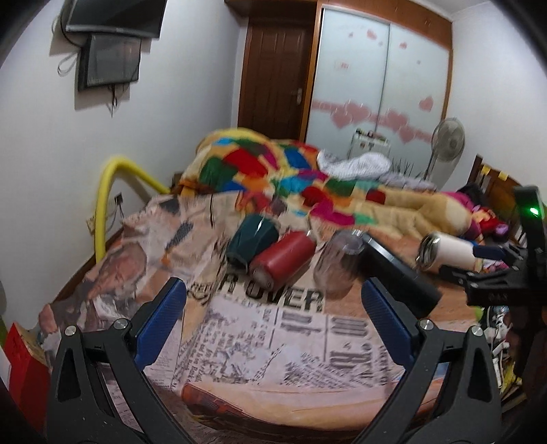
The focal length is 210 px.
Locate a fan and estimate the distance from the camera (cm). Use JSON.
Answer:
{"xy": [446, 140], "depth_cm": 125.4}

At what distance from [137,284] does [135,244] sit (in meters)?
0.121

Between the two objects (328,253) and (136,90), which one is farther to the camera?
(136,90)

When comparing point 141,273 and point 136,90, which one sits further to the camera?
point 136,90

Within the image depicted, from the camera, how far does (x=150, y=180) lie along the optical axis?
3.984 ft

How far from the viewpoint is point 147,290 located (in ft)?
1.141

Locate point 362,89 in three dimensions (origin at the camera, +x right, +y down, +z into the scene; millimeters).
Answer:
(889, -1315, 1674)

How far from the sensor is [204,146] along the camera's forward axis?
938 millimetres

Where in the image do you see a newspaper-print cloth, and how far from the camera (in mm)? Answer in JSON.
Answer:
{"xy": [274, 337], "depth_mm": 252}

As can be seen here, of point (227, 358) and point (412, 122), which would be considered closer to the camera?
point (227, 358)

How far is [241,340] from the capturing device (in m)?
0.245

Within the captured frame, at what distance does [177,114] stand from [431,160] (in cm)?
235.4

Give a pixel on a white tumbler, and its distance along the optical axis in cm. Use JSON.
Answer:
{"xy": [448, 252], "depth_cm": 30.9}

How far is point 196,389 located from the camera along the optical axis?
0.582 ft

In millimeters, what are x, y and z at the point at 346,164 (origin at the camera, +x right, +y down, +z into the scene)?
(383, -294, 1037)

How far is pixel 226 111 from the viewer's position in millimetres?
2434

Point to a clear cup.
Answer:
(337, 264)

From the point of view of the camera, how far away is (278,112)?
2.513m

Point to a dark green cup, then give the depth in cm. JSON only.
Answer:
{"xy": [253, 238], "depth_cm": 33.1}

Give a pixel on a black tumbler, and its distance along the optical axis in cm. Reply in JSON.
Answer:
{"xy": [397, 276], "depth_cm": 28.7}

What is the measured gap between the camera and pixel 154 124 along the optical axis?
1.219 m

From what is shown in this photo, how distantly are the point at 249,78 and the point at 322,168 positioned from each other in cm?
215.4

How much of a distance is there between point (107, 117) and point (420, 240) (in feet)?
5.127
